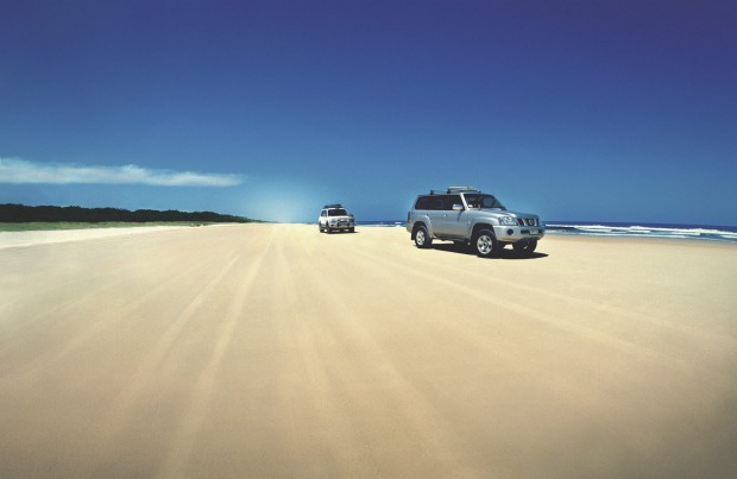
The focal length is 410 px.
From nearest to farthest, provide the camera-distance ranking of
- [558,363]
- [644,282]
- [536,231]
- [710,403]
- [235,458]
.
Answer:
[235,458], [710,403], [558,363], [644,282], [536,231]

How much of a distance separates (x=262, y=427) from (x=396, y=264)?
9.12m

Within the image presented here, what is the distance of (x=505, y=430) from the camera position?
2943 mm

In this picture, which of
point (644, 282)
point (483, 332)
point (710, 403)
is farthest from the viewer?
point (644, 282)

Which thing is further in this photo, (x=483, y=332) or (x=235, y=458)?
(x=483, y=332)

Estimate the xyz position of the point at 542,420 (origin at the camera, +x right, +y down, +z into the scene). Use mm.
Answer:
(1305, 1354, 3090)

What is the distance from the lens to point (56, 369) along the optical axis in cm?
411

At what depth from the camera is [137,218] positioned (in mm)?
70875

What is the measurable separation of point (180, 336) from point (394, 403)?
10.1ft

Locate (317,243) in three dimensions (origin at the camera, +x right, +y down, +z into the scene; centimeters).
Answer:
(-259, 18, 2117)

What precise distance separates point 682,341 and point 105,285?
979cm

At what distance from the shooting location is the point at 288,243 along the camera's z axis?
21062mm

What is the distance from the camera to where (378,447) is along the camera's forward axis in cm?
278

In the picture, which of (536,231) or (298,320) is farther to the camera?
(536,231)

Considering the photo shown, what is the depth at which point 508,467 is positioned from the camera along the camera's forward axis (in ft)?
8.38

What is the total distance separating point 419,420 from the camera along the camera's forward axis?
3.10 metres

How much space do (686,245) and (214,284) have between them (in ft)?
70.5

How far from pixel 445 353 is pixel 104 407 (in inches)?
125

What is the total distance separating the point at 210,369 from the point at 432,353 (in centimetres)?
228

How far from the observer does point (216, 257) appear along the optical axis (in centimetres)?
1391

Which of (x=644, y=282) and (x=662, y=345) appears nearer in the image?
(x=662, y=345)

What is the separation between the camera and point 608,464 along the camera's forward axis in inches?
103

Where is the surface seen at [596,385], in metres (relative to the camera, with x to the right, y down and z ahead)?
(2.04, 1.31, 3.69)
